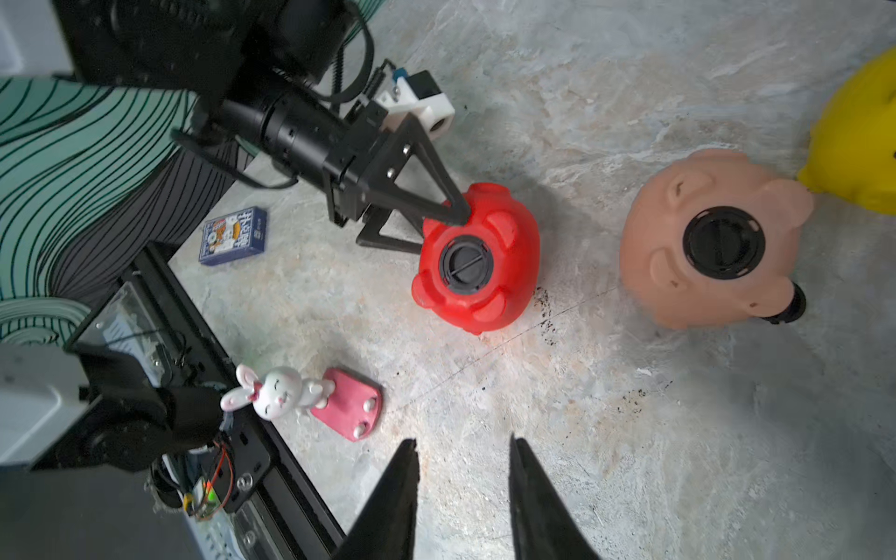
How wide must the gripper open to fit around the small blue box? Give it in centimetres. Answer: 6.8 cm
Can you tell me which is farther away, the peach pig or the small blue box? Answer: The small blue box
Give an estimate of the overall length of the small blue box. Give it in centimetres. Answer: 9.9 cm
